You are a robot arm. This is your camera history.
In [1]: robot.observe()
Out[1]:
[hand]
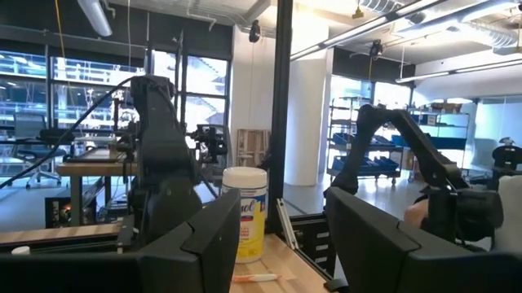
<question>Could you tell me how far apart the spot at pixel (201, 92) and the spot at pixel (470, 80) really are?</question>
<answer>Around 5.23 m</answer>
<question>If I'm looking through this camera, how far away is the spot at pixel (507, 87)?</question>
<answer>Around 4.72 m</answer>
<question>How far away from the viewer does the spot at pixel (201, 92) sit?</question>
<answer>Around 4.90 m</answer>
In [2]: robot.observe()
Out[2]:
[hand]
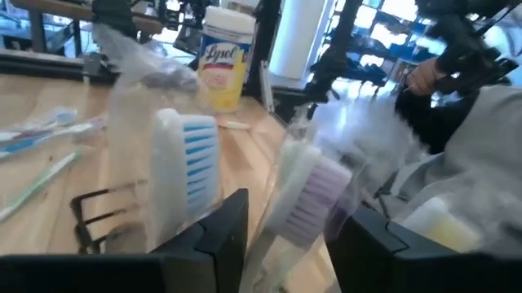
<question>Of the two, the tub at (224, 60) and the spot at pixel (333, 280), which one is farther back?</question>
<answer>The tub at (224, 60)</answer>
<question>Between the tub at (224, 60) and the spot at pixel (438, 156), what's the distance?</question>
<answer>Around 0.64 m</answer>
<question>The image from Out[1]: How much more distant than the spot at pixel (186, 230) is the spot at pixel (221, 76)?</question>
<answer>Around 4.91 m</answer>
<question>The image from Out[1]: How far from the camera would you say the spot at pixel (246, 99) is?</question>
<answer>Around 4.99 m</answer>
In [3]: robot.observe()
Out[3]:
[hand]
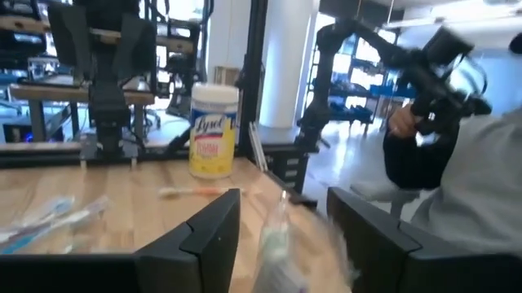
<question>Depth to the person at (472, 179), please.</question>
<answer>Around 0.65 m</answer>
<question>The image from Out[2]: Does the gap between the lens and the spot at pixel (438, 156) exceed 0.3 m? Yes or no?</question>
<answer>Yes</answer>
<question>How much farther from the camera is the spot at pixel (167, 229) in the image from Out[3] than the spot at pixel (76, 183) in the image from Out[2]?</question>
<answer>0.11 m</answer>
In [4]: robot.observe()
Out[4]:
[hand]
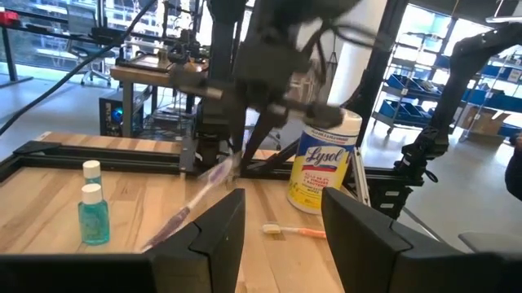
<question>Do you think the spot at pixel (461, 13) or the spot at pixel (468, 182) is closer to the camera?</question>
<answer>The spot at pixel (468, 182)</answer>
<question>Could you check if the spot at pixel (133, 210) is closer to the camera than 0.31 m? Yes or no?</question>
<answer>No</answer>
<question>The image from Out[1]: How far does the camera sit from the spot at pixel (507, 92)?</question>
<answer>Around 4.72 m</answer>
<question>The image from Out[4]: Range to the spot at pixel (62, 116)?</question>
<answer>Around 2.96 m</answer>
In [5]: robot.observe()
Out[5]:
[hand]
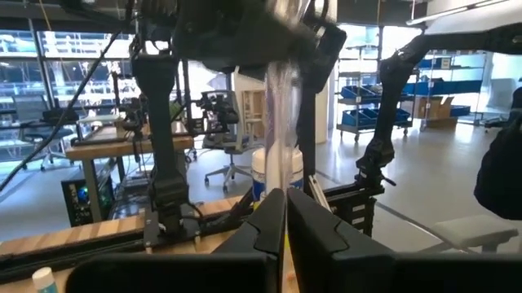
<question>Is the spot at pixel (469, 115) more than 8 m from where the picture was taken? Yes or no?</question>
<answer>No</answer>
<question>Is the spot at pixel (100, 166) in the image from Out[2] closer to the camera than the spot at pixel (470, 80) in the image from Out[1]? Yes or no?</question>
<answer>Yes</answer>
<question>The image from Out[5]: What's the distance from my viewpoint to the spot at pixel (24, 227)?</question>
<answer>Around 2.41 m</answer>
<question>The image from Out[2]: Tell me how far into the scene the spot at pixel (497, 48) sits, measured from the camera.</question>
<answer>Around 0.49 m</answer>
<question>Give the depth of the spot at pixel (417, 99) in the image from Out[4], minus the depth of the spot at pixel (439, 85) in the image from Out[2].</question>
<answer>4.02 m</answer>
